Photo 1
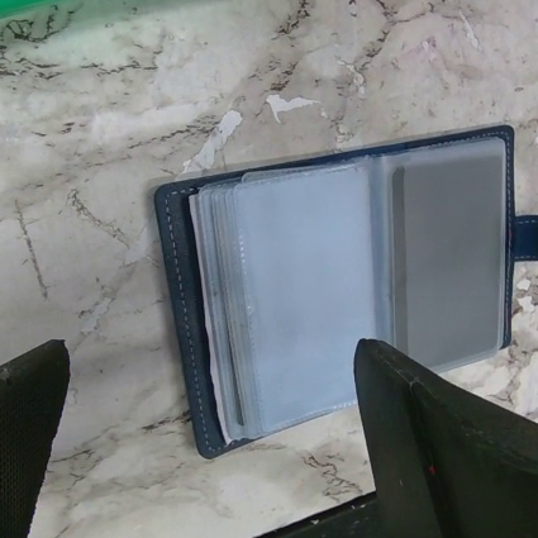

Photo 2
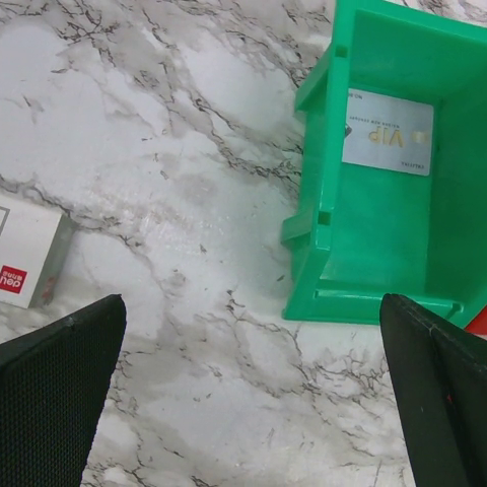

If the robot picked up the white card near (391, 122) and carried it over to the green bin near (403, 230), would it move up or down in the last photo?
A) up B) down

B)

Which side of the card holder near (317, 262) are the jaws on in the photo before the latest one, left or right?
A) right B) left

B)

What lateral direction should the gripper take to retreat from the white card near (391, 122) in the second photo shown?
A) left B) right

A)

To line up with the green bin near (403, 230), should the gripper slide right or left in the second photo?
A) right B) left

A)

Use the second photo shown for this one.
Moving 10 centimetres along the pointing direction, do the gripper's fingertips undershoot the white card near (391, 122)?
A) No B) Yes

B)

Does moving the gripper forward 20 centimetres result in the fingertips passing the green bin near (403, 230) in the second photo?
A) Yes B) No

A)

